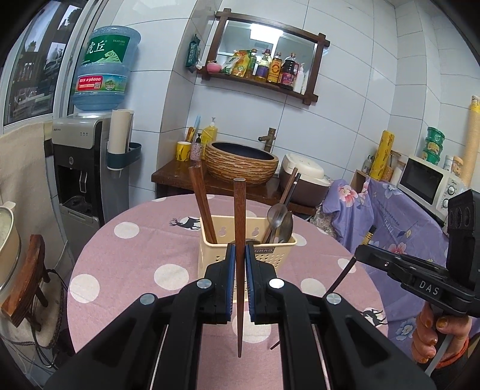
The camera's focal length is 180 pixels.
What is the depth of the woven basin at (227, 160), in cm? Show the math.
Actual size ~ 34.3 cm
Edge pixels: (205, 158), (276, 169)
Apparent size = sqrt((276 - 205)**2 + (169 - 158)**2) = 72 px
Depth = focal length * actual size / apparent size = 180 * 34.3 / 72 = 85.7 cm
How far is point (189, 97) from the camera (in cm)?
96.8
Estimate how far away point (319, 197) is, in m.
0.81
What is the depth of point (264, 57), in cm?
85.1
